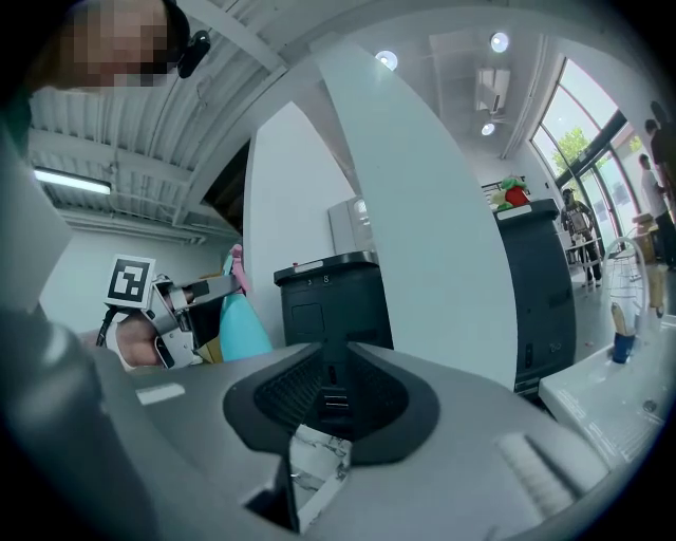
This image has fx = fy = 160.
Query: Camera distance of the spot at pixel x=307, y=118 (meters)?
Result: 2.079 meters
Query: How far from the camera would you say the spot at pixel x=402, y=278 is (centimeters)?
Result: 26.0 centimeters
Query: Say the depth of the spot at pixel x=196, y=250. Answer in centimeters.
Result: 279.5 centimeters
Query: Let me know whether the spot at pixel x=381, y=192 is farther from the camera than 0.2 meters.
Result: Yes
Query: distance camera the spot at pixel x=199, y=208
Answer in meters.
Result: 1.923 meters
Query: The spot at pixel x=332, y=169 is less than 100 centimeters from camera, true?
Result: No
